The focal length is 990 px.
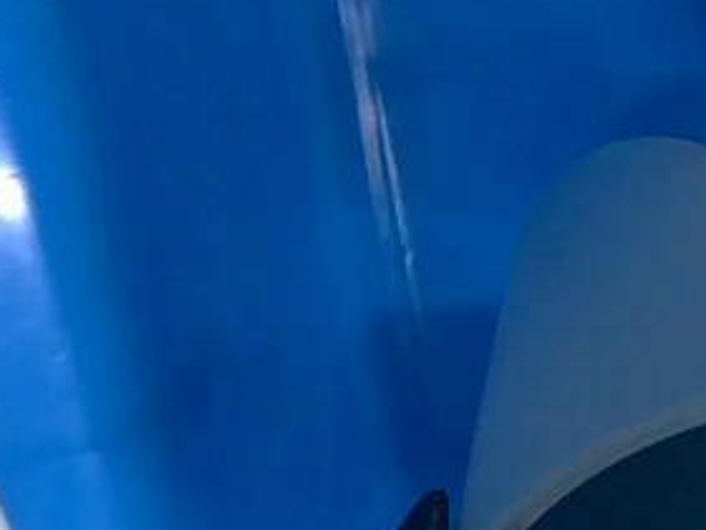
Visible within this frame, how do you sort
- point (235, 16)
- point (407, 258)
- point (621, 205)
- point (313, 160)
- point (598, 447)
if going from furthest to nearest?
1. point (407, 258)
2. point (313, 160)
3. point (235, 16)
4. point (621, 205)
5. point (598, 447)

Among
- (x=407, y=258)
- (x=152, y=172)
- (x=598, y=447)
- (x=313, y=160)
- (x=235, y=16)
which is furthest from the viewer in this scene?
(x=407, y=258)

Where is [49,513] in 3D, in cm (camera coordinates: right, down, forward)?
(-4.5, 3.7, 15.3)

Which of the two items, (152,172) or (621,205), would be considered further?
(621,205)

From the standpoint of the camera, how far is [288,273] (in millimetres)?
230

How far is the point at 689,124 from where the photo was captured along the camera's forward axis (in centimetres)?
26.8

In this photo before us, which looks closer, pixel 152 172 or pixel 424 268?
pixel 152 172

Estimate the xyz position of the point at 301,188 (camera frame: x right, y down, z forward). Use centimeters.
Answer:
(-1.2, -1.8, 24.9)

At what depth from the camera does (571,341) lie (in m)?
0.14

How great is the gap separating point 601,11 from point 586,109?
25 millimetres

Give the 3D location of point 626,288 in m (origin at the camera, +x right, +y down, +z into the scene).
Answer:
(0.040, 0.003, 0.142)

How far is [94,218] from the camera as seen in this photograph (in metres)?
0.15

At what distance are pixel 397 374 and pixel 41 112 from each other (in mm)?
162

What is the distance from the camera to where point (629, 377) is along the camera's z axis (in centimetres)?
11.0

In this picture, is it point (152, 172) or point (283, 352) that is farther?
point (283, 352)

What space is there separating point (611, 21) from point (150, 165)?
0.14 m

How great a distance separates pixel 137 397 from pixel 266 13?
11.7 cm

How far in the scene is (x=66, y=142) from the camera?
147mm

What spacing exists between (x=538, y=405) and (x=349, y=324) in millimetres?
151

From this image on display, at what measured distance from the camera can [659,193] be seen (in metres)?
0.20

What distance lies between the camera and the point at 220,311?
0.19 meters

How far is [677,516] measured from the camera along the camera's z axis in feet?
0.60

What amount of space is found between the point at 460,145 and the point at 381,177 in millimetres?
23
